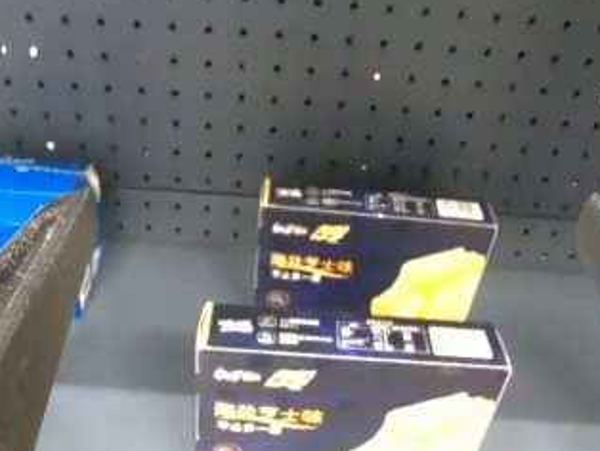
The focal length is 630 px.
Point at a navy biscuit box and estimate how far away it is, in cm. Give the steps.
Position in the image: (354, 396)
Edge pixels: (197, 386), (496, 406)
Span in the image = √((496 - 197)² + (406 - 386)²) = 300 px
Real span ≈ 17.7 cm
Distance = focal length · real span / span in the image = 630 · 17.7 / 300 = 37.2 cm
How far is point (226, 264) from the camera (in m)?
0.56
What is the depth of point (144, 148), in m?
0.54
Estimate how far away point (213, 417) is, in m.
0.38
